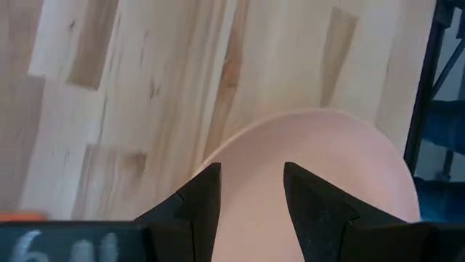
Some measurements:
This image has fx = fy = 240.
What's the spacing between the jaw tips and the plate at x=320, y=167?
roughly 5.9 inches
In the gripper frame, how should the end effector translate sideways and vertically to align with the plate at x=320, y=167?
right 3.0 inches / down 2.3 inches
